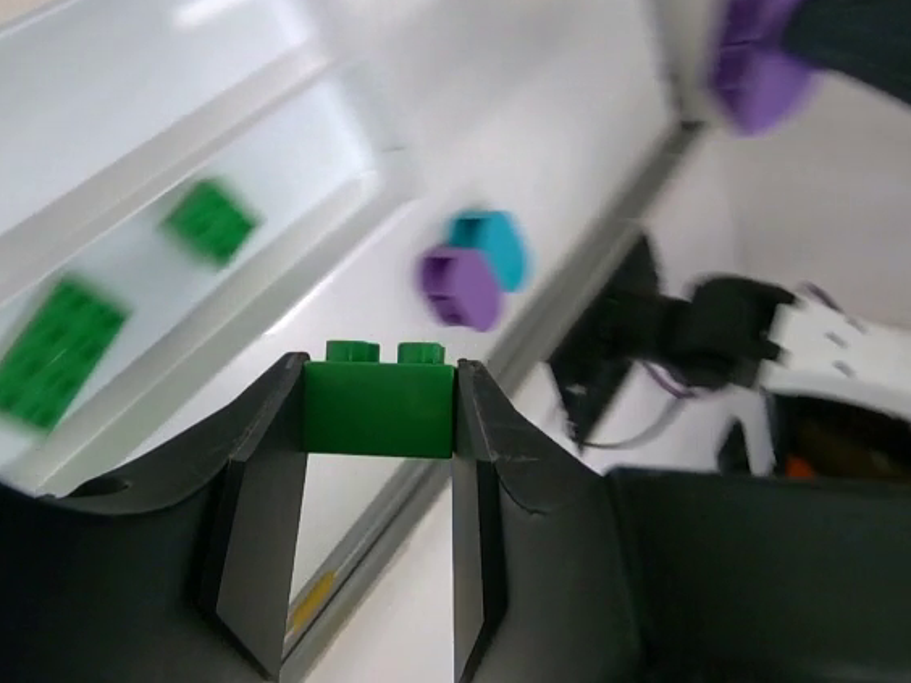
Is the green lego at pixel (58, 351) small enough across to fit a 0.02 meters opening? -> no
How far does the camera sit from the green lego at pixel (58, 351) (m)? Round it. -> I'd estimate 0.26 meters.
